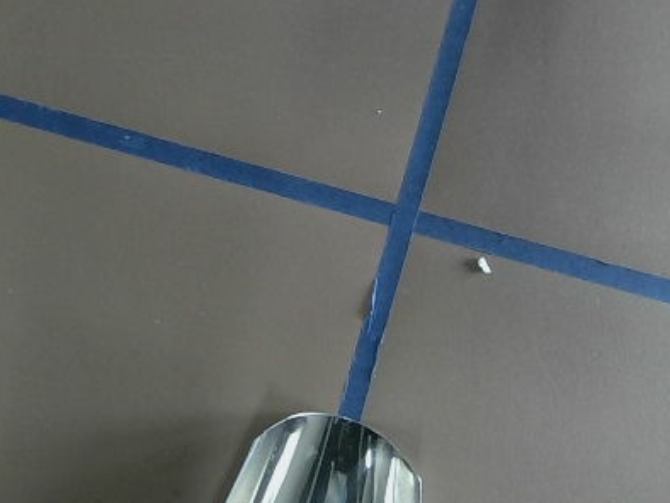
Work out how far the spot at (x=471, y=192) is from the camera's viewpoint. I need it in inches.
13.5 in

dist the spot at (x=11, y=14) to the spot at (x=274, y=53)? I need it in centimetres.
11.3 cm

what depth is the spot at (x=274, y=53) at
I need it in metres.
0.341 m

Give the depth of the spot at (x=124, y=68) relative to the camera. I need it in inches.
13.3 in

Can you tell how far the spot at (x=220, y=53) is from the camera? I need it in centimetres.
33.9 cm

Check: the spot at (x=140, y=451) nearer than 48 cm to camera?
yes

